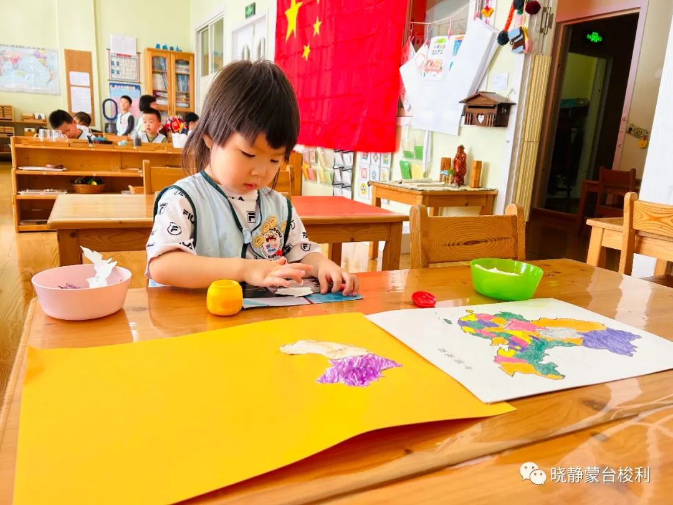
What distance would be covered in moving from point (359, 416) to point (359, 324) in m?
0.27

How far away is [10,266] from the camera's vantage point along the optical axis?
3.02 meters

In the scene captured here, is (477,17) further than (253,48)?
No

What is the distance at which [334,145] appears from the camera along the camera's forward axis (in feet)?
14.9

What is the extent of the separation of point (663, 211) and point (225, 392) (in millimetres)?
1772

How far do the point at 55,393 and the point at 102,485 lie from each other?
17 centimetres

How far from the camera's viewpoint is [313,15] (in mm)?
4785

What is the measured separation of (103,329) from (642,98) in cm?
558

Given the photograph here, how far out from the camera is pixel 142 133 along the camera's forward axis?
5.82 metres

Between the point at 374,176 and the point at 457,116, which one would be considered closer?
the point at 457,116

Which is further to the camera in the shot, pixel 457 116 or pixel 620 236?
pixel 457 116

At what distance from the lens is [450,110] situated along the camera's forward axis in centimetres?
339

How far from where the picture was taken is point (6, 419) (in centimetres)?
45

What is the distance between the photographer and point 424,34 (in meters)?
3.63

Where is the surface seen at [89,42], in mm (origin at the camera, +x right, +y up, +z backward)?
(-4143, 3526, -8430)

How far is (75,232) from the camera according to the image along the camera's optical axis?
159 cm

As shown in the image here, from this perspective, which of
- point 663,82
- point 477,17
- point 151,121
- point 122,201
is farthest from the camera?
point 151,121

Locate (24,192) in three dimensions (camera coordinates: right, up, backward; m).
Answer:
(-2.46, 0.47, -3.97)

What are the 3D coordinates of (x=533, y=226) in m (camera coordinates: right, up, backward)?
(2.05, 0.27, -5.24)

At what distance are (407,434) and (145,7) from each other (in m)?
9.93

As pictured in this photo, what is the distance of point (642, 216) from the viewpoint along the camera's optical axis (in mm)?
1819

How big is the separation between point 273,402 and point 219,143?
638 millimetres

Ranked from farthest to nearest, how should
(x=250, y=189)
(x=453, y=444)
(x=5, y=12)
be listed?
1. (x=5, y=12)
2. (x=250, y=189)
3. (x=453, y=444)
